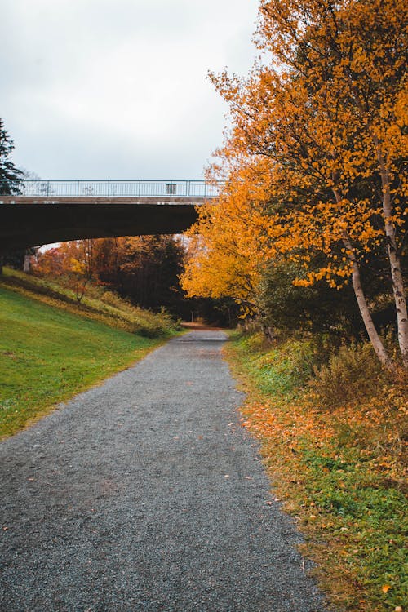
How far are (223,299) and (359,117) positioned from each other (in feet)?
100

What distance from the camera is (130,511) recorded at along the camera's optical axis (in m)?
4.26

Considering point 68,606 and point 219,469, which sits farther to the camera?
point 219,469

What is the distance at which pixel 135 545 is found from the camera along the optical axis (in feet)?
11.9

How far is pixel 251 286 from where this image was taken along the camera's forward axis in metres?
19.5

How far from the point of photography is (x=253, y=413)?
8320mm

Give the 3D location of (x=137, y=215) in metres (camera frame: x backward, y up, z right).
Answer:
(-29.92, 6.32, -4.62)

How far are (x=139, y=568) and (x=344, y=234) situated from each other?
6.56 meters

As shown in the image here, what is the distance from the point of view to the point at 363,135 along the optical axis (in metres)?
7.88

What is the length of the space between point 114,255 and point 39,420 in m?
43.0

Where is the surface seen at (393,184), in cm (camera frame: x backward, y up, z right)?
(-862, 244, 380)

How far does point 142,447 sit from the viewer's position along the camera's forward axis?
6.29m

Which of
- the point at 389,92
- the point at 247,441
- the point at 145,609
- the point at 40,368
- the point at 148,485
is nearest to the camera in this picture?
the point at 145,609

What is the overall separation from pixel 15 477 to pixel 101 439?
1678mm

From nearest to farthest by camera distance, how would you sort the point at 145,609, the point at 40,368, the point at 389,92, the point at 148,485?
the point at 145,609
the point at 148,485
the point at 389,92
the point at 40,368

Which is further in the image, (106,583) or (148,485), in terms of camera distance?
(148,485)

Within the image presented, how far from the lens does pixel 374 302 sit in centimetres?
1027

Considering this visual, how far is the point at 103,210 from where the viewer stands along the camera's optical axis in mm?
29406

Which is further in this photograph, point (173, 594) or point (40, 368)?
point (40, 368)

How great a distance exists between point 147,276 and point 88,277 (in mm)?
15946

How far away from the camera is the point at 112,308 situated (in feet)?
120

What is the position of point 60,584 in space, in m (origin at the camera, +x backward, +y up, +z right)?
(-3.10, -2.01, -1.03)

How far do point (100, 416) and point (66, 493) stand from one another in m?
3.41
